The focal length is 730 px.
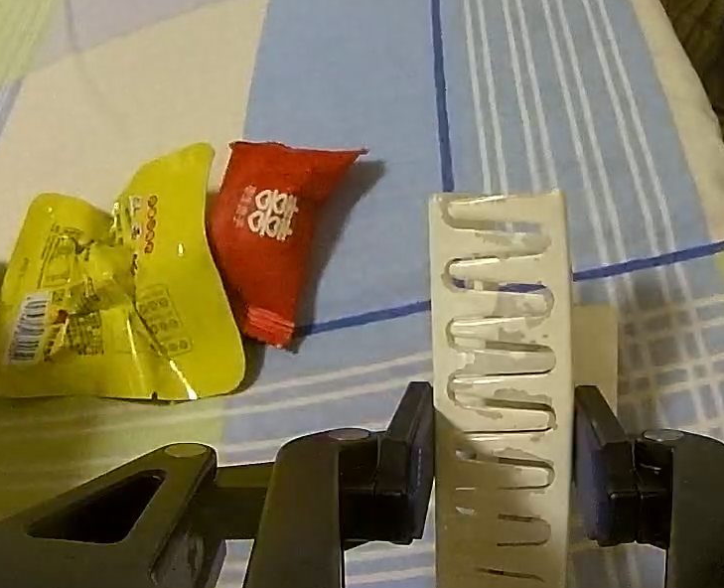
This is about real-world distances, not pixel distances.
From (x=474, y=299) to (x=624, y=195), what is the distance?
0.332ft

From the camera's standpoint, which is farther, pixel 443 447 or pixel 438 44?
pixel 438 44

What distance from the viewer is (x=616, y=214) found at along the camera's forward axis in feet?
0.671

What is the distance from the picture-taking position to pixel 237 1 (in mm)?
317

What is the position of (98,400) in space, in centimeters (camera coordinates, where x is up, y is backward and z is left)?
(-3.6, -23.7, 8.9)

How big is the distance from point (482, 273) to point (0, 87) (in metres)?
0.332

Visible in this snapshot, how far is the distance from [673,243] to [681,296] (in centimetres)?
1.7

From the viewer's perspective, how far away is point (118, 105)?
0.308 meters

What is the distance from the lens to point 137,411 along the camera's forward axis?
230 millimetres

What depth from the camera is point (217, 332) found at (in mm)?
221

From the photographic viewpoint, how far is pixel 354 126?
0.254 meters

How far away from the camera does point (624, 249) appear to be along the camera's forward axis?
0.652 ft

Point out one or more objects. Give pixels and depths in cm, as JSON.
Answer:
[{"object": "white slotted holder", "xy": [501, 380], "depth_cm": 12.7}]

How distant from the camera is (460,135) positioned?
0.778 feet

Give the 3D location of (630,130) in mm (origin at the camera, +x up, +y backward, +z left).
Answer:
(50, -215, -82)

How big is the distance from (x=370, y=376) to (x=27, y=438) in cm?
12.9

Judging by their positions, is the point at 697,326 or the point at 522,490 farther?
the point at 697,326

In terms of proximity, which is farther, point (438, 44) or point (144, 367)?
point (438, 44)
